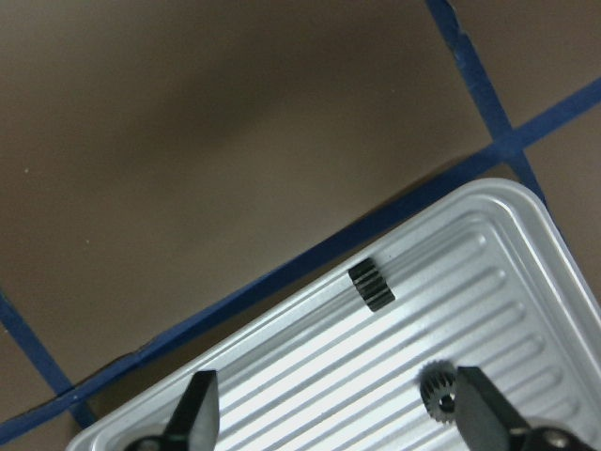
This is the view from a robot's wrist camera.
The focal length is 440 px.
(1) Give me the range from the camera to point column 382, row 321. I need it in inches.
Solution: 8
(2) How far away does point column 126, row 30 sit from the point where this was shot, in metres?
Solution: 0.18
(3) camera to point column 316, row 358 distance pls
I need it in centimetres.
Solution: 21
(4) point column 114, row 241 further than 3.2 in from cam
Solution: yes
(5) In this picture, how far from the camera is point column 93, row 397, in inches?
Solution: 8
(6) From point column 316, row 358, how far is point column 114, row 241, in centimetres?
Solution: 11
